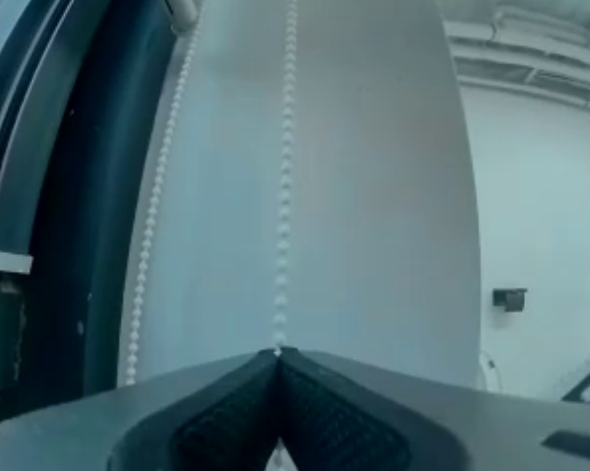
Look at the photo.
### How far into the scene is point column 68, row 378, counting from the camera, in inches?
5.5 inches

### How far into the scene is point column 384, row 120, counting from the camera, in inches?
7.5 inches

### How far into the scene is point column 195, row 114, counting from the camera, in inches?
8.0 inches

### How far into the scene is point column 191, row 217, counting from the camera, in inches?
7.5 inches

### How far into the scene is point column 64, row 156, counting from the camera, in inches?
6.3 inches

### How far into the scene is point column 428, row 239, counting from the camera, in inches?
7.0 inches

